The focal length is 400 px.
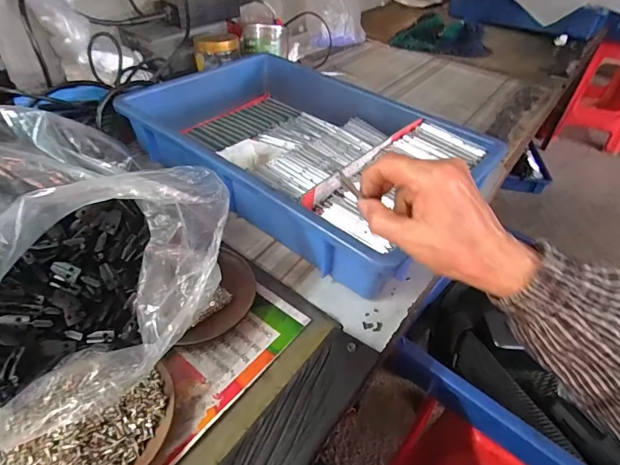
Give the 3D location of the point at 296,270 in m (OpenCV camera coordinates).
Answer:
(-0.015, 0.040, 0.424)

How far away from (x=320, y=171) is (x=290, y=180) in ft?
0.145

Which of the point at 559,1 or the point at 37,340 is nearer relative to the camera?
the point at 37,340

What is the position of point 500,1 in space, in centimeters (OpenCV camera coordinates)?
(56.5, -68.4, 117.8)

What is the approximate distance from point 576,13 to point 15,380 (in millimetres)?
1403

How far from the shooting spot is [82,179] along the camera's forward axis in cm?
30.7

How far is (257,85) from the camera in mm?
692

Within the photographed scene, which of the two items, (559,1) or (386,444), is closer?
(386,444)

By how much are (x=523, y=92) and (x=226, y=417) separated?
2.817ft

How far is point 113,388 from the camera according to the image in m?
0.285

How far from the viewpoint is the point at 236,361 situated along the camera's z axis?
0.340 m

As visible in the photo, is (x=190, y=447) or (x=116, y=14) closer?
(x=190, y=447)

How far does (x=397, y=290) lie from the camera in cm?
41.2

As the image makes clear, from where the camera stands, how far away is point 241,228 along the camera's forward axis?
1.527 feet

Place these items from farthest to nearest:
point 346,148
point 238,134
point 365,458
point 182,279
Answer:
point 365,458 > point 238,134 > point 346,148 > point 182,279

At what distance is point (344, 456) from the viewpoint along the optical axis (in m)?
0.886

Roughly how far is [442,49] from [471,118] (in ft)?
1.222

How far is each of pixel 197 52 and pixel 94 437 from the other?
0.573m

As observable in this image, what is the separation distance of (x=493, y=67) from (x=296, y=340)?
2.914ft

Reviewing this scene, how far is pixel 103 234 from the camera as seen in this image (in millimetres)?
349

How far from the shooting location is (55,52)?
584 mm

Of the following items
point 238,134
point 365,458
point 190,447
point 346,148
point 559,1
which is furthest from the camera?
point 559,1

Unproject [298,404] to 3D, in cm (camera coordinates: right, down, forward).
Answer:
(-0.9, 13.3, 30.6)
